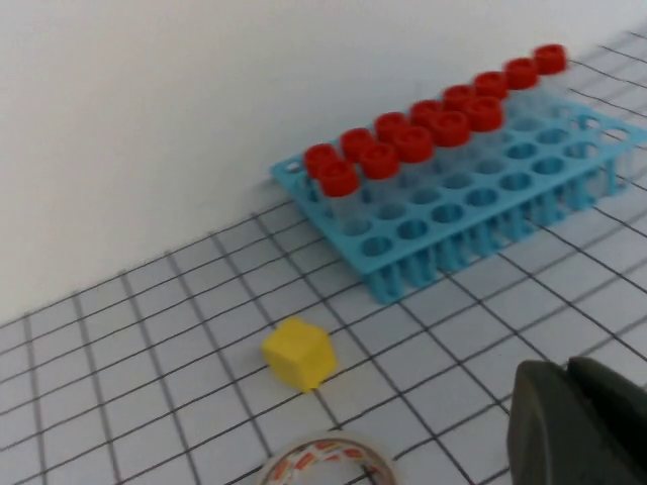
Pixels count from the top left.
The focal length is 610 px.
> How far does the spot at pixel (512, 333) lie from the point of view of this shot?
Approx. 46.0 cm
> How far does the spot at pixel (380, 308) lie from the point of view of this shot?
Approx. 51.4 cm
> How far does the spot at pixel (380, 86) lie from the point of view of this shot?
Approx. 65.9 cm
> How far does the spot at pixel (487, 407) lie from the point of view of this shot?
Approx. 41.4 cm
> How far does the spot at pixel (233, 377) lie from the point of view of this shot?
Approx. 48.9 cm
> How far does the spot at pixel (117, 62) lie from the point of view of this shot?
Approx. 54.0 cm
